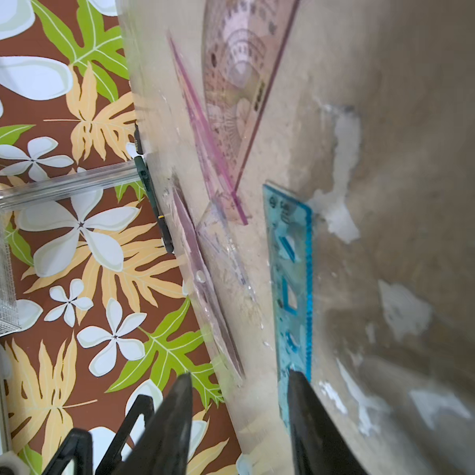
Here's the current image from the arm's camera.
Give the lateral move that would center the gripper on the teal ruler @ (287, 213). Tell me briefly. Approximately 0.018 m right.
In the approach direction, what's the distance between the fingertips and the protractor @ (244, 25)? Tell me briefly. 0.049 m from the fingertips.
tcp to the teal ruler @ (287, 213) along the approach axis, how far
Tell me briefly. 0.031 m or so.
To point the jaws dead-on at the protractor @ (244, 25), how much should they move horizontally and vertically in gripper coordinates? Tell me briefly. It's 0.002 m right and 0.107 m up.
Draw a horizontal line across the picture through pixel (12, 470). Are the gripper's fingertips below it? No.
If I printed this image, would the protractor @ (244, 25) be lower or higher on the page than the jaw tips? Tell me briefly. The protractor @ (244, 25) is higher in the image.
